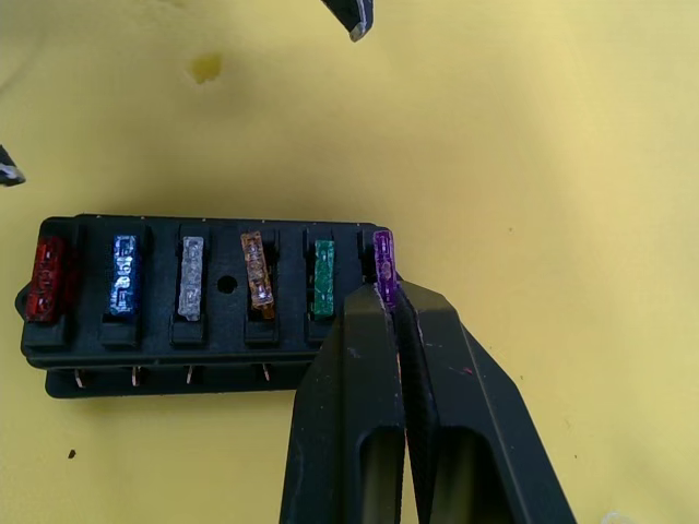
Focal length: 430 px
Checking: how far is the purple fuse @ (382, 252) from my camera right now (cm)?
That's 11.0 cm.

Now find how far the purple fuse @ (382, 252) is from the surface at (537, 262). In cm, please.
Roughly 6.9 cm.

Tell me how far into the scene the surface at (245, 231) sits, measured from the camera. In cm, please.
Depth: 11.3 cm.

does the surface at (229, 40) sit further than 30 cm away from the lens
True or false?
false

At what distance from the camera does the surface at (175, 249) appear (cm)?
Close to 11.0 cm.

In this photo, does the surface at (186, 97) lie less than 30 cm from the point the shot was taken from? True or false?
true

